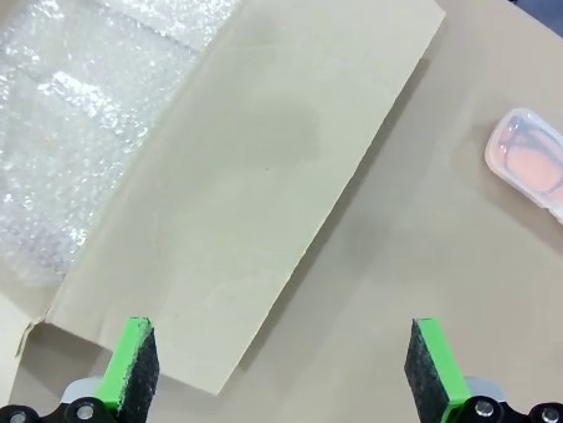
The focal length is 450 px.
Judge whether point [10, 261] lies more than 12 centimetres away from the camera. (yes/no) yes
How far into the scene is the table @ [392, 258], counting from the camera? Depth: 33.9 centimetres.
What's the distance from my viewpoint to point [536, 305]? Somewhere near 32.8 centimetres.
